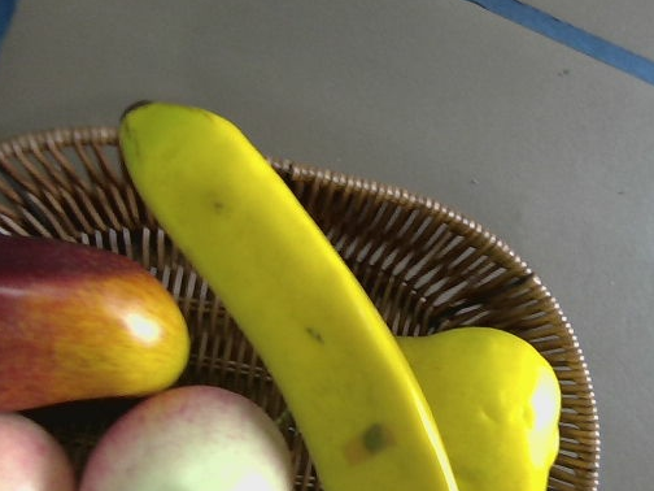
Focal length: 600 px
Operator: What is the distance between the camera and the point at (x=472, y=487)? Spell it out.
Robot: Twenty-one centimetres
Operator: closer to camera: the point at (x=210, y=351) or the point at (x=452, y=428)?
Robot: The point at (x=452, y=428)
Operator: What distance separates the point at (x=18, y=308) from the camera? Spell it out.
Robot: Twenty centimetres
